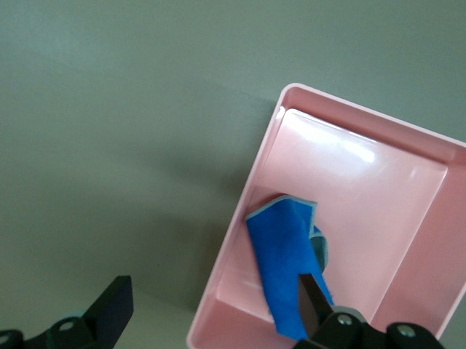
range to the pink bin at x=378, y=182 from gripper tips - 29.1 centimeters
end effector to the cloth at x=279, y=269 axial - 18.6 centimeters
the cloth at x=279, y=269 left-right offset - right 7.0 centimeters
